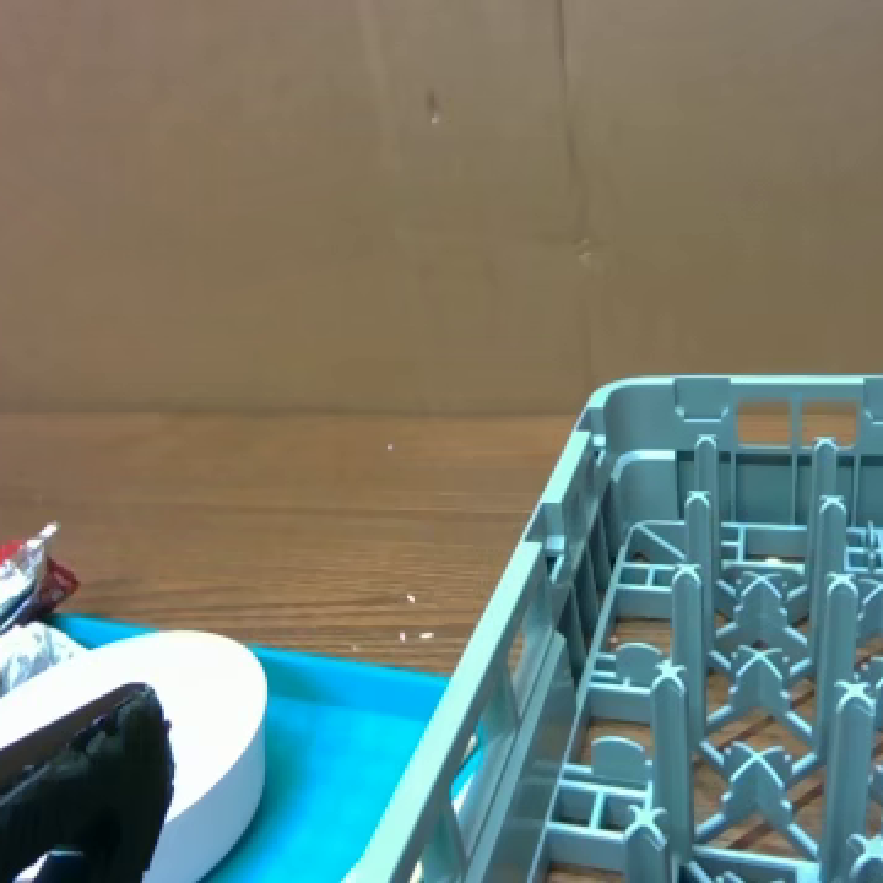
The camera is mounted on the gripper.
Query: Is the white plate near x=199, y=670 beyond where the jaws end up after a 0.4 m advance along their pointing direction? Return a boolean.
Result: False
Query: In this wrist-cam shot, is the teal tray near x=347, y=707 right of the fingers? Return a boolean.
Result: False
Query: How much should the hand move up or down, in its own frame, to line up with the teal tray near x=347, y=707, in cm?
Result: Down: 18.9 cm.
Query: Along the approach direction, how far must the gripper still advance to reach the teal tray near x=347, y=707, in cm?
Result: 20.4 cm.
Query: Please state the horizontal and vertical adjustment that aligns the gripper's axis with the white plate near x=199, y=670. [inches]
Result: Left: 5.6 in, down: 5.9 in.
